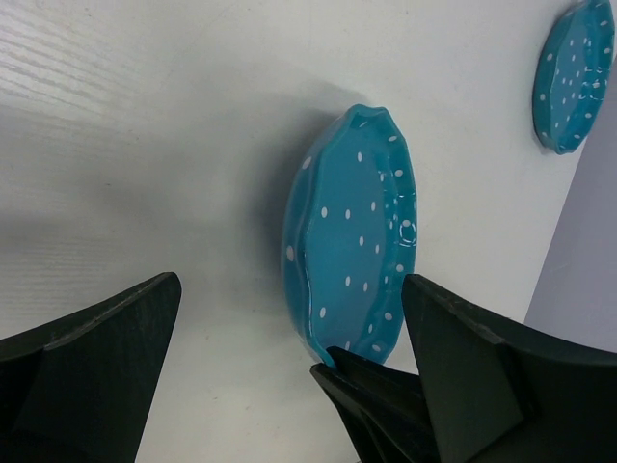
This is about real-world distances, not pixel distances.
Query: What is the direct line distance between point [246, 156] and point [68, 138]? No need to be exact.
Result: 10 cm
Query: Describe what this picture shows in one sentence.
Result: A black gripper is at the edge of a teal dish with white dots on a pale tabletop, with a similar dish near the top right corner.
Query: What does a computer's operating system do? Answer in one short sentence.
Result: It manages the computer's hardware and lets other programs run.
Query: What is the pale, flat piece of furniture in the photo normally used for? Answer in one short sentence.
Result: It is a table, used for putting things on or working at.
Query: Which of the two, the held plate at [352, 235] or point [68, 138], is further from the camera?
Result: the held plate at [352, 235]
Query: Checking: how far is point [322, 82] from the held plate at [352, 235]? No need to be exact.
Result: 11 cm
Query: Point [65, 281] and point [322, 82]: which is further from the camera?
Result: point [322, 82]
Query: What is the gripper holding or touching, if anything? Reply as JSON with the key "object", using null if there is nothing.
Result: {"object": "teal dish with white dots"}
